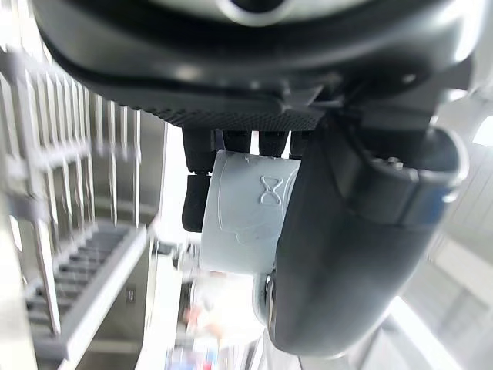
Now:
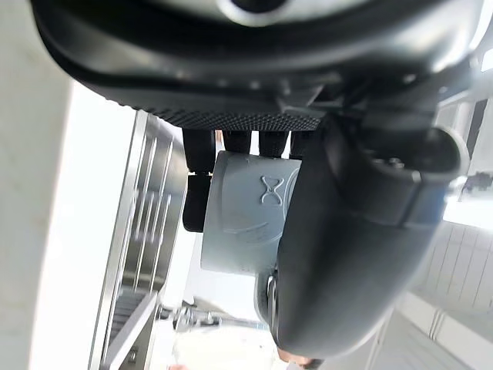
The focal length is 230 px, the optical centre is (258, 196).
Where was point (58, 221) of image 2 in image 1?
out of view
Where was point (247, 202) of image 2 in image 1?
moved
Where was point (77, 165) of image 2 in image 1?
out of view
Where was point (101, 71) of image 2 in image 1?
on the gripper
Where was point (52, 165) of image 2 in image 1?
out of view
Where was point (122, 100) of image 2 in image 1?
on the gripper
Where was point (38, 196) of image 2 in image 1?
out of view
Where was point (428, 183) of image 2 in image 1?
on the gripper
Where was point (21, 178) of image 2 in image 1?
out of view
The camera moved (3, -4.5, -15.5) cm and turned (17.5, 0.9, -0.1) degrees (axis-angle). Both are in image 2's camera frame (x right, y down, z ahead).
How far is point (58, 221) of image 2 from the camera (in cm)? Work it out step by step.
Match in image 1: out of view, so can't triangulate
Estimated depth ≈ 14.9 cm
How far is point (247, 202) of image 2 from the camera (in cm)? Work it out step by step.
Match in image 1: it moved, so can't triangulate
Estimated depth ≈ 10.8 cm
